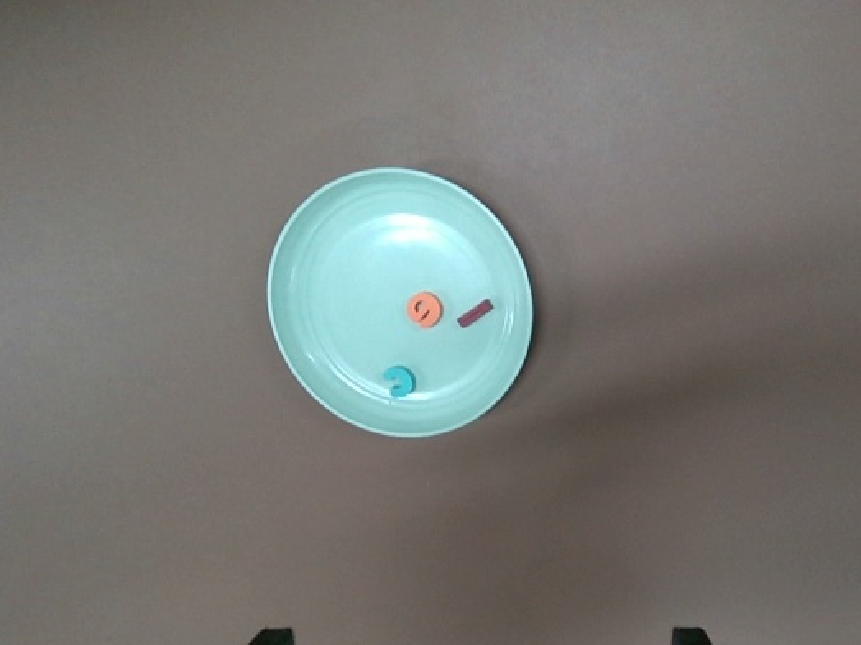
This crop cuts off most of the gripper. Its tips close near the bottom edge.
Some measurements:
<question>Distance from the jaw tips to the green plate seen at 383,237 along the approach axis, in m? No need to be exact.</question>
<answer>0.32 m</answer>
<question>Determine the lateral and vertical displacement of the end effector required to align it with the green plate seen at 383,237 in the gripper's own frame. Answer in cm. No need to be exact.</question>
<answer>9 cm to the left, then 16 cm up</answer>
